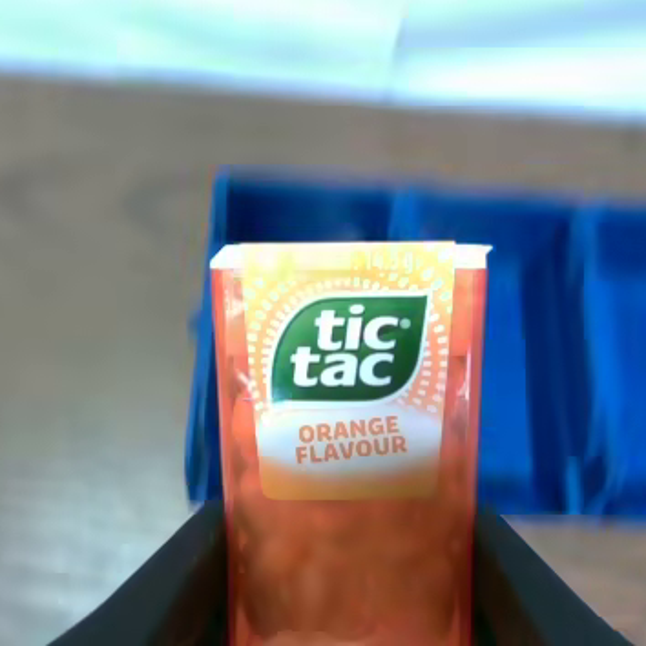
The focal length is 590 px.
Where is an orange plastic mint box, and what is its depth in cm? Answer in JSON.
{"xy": [347, 318], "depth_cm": 8.0}
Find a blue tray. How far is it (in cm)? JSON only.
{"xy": [639, 407], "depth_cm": 35.5}
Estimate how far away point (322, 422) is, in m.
0.080
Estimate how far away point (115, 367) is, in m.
0.337
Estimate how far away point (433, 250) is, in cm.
8.0
